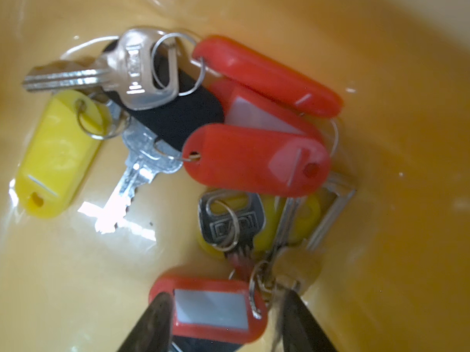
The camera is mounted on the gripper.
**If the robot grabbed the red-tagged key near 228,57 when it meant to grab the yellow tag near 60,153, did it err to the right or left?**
right

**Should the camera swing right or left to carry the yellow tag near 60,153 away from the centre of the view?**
right

